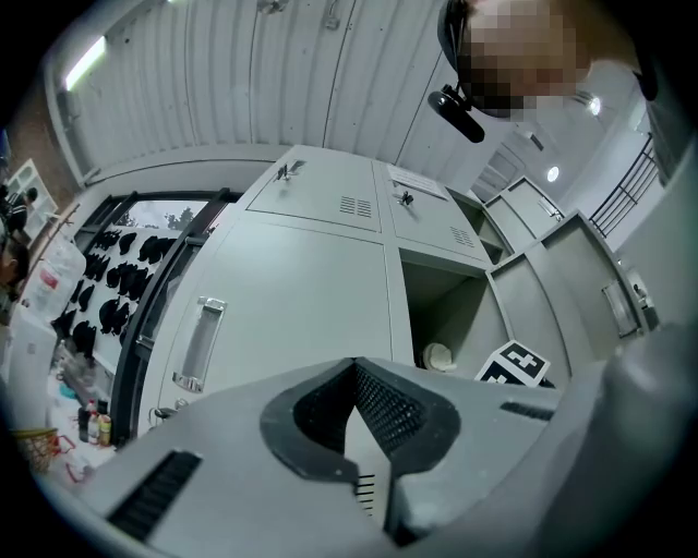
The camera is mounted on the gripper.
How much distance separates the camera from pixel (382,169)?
About 515 mm.
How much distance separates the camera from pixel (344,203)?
About 339 mm.
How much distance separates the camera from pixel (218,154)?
About 1183 mm.
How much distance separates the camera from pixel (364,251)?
About 272 mm.
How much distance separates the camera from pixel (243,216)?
About 260 mm.
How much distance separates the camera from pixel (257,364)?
About 150 mm.
